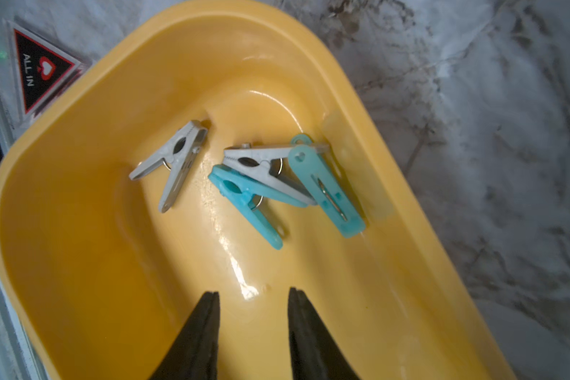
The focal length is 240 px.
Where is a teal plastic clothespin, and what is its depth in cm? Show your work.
Pixel: (308, 167)
Opposite edges: (311, 195), (335, 179)
Apparent size = sqrt((335 - 311)**2 + (195 - 179)**2) = 29 px
True size ~ 1.4 cm
Distance from the camera = focal length * true size / apparent size = 240 * 1.4 / 29 = 11.6 cm
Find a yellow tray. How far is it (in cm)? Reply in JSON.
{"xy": [106, 268], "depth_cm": 14.5}
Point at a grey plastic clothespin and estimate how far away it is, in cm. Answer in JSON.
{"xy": [176, 154], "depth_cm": 14.1}
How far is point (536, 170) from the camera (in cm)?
11.7
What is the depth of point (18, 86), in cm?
17.3
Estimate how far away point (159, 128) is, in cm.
14.3
